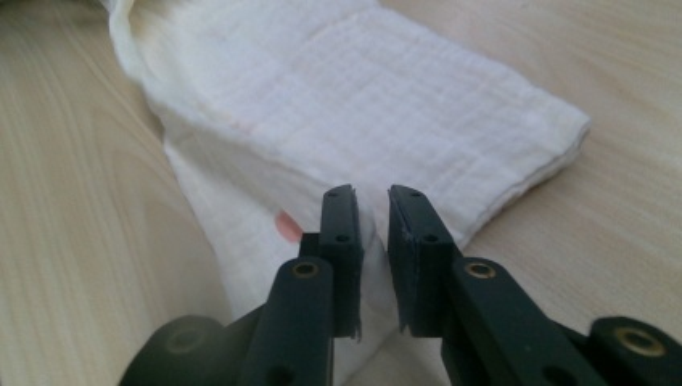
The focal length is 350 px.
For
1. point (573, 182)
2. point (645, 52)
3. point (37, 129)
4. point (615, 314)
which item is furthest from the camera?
point (37, 129)

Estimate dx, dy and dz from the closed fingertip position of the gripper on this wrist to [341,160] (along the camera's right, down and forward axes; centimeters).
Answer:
(-0.8, -1.9, 2.5)

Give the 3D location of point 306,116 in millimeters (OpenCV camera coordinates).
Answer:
(-16, -35, 162)

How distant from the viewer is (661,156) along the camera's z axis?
128mm

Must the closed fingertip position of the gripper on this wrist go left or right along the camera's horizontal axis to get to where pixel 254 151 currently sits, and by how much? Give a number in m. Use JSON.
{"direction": "left", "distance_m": 0.042}

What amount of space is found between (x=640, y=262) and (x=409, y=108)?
98mm

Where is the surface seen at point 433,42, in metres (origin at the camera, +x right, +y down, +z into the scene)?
(0.046, -0.075, 0.174)

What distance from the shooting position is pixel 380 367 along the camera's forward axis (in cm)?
10.0

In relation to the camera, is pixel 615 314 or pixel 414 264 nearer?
pixel 414 264

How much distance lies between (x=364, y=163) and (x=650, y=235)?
0.323ft

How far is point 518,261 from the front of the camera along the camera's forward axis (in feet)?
0.380

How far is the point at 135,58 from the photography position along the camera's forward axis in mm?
195

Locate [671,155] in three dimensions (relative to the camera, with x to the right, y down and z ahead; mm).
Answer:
(122, -14, 128)

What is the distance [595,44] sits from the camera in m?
0.163

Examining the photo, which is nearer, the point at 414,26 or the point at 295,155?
the point at 295,155

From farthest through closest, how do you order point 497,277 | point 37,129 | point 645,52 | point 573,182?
1. point 37,129
2. point 645,52
3. point 573,182
4. point 497,277

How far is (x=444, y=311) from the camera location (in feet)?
0.234

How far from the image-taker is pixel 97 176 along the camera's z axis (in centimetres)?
16.5

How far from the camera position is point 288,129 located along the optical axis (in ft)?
0.516

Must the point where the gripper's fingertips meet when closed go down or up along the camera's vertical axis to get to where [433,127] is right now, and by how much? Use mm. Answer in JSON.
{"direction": "up", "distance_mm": 33}

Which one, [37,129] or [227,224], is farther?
[37,129]

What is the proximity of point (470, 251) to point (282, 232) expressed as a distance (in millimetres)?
60

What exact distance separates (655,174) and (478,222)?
0.075 m

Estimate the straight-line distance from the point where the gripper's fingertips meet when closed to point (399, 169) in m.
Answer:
0.025

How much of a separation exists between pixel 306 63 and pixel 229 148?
0.222ft

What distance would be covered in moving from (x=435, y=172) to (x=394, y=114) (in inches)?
1.59

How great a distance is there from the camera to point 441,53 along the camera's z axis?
0.554 ft
